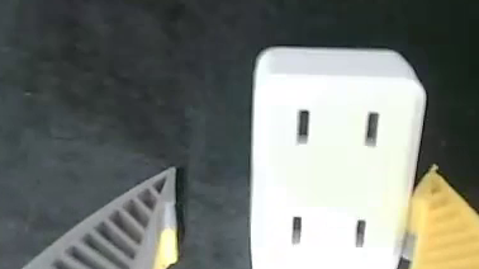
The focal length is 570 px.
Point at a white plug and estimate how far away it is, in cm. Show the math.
Pixel: (336, 111)
Edge pixels: (252, 178), (413, 182)
Span in pixels = √((413 - 252)² + (182 - 178)²) = 161 px
Physical span ≈ 2.9 cm
Distance from the camera = focal length × physical span / span in pixels = 570 × 2.9 / 161 = 10.3 cm
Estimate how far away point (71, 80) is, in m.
0.13
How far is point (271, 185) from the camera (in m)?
0.10
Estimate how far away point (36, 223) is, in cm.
14.3
